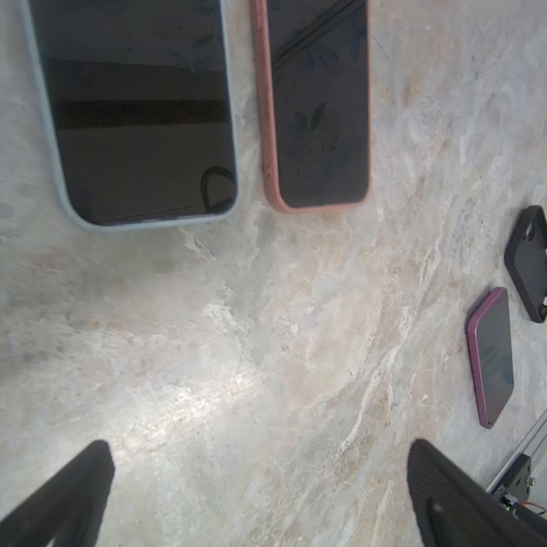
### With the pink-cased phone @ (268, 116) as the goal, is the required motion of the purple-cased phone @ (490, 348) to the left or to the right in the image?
left

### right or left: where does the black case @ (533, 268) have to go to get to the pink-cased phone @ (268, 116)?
left

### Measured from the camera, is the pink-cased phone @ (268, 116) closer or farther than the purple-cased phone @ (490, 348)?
closer

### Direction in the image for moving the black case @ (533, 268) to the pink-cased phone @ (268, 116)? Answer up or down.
up

